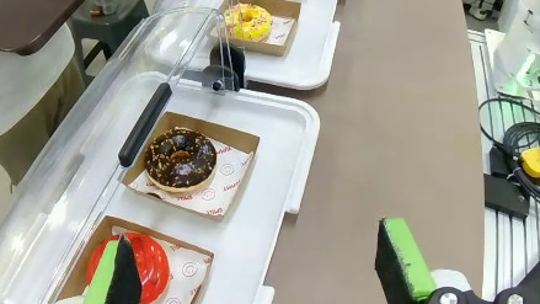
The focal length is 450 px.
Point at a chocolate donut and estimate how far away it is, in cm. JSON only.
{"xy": [181, 158], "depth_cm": 56.3}
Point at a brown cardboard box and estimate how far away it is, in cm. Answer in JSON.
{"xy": [238, 139], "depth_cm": 59.3}
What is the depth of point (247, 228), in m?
0.519
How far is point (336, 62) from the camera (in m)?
0.724
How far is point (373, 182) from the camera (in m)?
0.559
